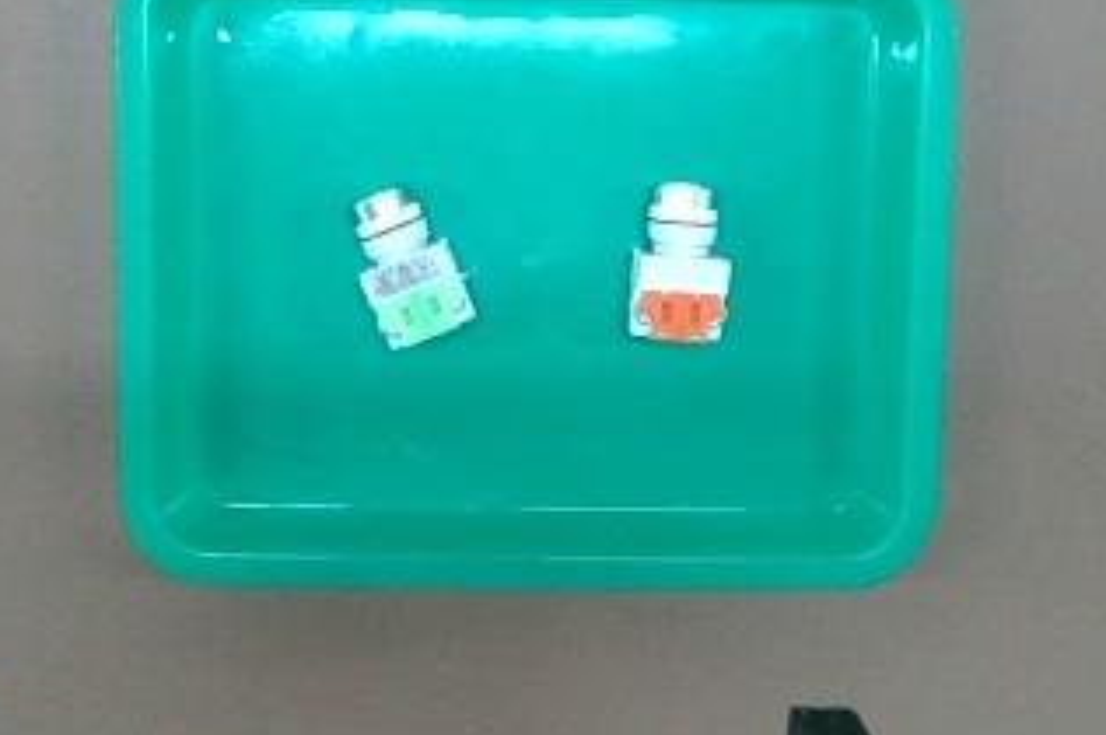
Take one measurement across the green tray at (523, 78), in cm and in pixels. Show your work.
Physical size ≈ 32.8 cm
Opposite edges: (119, 254), (945, 263)
Size in the image = √((945 - 119)² + (263 - 254)²) = 826 px
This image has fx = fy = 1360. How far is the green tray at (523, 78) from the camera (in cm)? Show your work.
Depth = focal length · physical size / size in the image = 1360 · 32.8 / 826 = 54.0 cm
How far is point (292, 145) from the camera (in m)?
0.56
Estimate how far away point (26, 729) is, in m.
0.58
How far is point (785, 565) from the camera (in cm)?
54.6
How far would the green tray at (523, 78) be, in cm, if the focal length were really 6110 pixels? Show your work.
Depth = focal length · physical size / size in the image = 6110 · 32.8 / 826 = 242.6 cm
